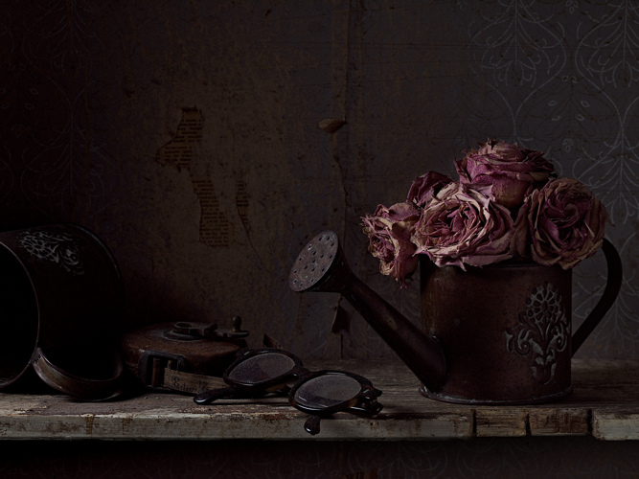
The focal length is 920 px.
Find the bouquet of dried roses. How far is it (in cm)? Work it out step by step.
Position in the image: (489, 215)
Opposite edges: (364, 230), (600, 203)
Apparent size = sqrt((600 - 364)**2 + (230 - 203)**2) = 238 px
Real size ~ 16.8 cm
Distance = focal length * real size / apparent size = 920 * 16.8 / 238 = 64.9 cm
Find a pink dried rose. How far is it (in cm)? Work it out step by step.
Position in the image: (464, 227)
Opposite edges: (415, 227), (512, 228)
Apparent size = sqrt((512 - 415)**2 + (228 - 227)**2) = 97 px
Real size ~ 6.8 cm
Distance = focal length * real size / apparent size = 920 * 6.8 / 97 = 64.5 cm
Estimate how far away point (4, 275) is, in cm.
76.9
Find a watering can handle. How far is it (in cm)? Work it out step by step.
Position in the image: (604, 297)
Opposite edges: (574, 354), (618, 253)
Apparent size = sqrt((618 - 574)**2 + (354 - 253)**2) = 110 px
Real size ~ 8.6 cm
Distance = focal length * real size / apparent size = 920 * 8.6 / 110 = 71.9 cm
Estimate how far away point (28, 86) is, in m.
0.81
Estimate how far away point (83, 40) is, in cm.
80.7
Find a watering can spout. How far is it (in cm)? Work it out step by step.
Position in the image: (369, 306)
Opposite edges: (304, 248), (445, 378)
Apparent size = sqrt((445 - 304)**2 + (378 - 248)**2) = 192 px
Real size ~ 14.0 cm
Distance = focal length * real size / apparent size = 920 * 14.0 / 192 = 67.1 cm
